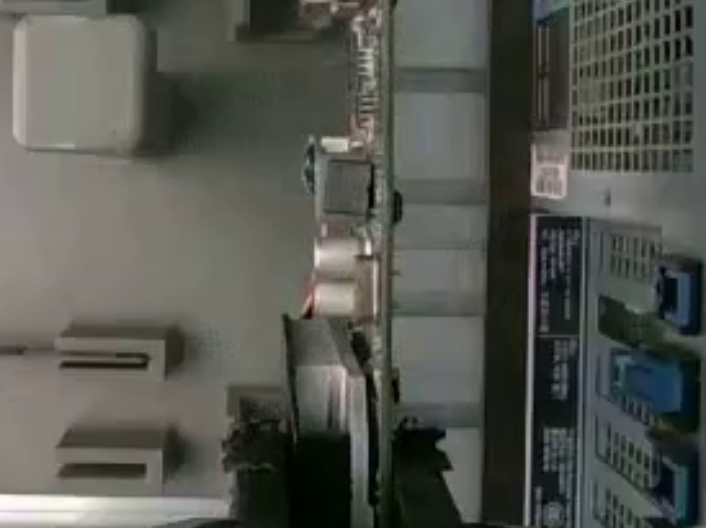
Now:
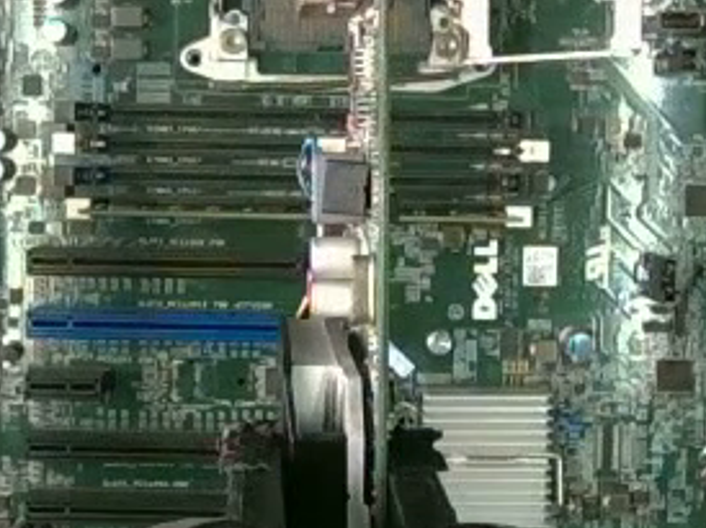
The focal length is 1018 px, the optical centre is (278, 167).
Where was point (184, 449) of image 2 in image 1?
out of view
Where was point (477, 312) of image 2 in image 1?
out of view
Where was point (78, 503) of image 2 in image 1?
out of view
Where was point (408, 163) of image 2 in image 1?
out of view
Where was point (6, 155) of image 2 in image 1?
hidden
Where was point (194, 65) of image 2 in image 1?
out of view
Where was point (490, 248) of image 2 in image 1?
out of view
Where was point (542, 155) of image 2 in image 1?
out of view
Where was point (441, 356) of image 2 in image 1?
out of view
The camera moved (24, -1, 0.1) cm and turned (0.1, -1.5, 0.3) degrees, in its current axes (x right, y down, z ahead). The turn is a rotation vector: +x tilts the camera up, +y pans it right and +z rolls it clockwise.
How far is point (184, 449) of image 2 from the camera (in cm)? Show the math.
In image 1: out of view, so can't triangulate
Estimated depth ≈ 33.4 cm
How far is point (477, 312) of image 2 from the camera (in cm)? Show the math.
In image 1: out of view, so can't triangulate
Estimated depth ≈ 33.4 cm
